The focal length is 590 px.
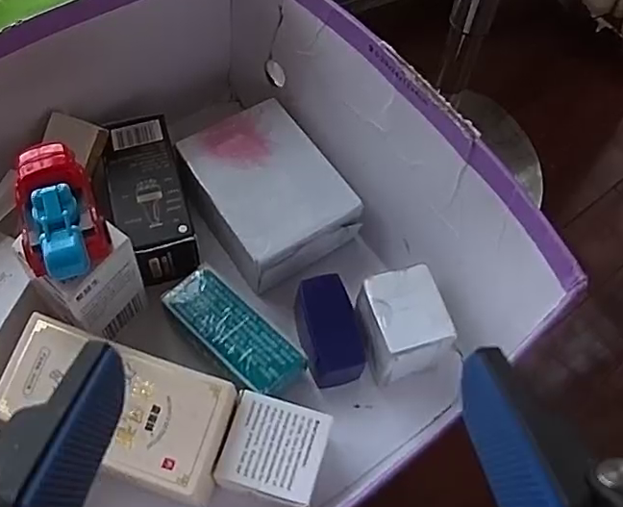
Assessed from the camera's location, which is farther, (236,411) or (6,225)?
(6,225)

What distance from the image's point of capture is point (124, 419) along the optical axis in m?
0.224

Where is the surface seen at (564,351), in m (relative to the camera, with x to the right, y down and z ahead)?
(0.418, 0.169, 0.910)

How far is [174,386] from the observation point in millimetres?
234

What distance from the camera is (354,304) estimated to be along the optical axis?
0.312 meters

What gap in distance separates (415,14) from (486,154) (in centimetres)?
103.4

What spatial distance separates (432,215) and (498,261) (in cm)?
4.3

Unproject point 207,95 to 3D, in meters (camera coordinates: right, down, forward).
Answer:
(-0.066, -0.099, 0.359)

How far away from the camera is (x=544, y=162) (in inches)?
43.97

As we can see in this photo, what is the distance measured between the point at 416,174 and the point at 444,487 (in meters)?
0.655

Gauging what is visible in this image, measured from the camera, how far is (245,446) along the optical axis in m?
0.235

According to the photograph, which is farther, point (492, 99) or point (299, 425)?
point (492, 99)

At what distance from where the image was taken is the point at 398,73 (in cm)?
24.5

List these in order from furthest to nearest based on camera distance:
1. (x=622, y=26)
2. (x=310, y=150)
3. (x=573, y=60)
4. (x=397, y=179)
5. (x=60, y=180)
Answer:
(x=573, y=60) > (x=622, y=26) > (x=310, y=150) > (x=397, y=179) > (x=60, y=180)

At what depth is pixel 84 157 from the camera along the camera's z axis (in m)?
0.287

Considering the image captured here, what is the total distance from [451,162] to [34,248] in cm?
17.5

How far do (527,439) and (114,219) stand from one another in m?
0.240

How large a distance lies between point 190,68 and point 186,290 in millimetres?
136

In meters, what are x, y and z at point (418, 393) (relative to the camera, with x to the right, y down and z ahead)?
(0.054, 0.072, 0.292)

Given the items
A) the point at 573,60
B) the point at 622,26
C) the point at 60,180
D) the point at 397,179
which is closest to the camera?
the point at 60,180

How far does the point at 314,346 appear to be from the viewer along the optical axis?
10.78 inches

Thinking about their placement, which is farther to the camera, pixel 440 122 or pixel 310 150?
pixel 310 150

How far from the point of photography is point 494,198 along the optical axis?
0.230 m
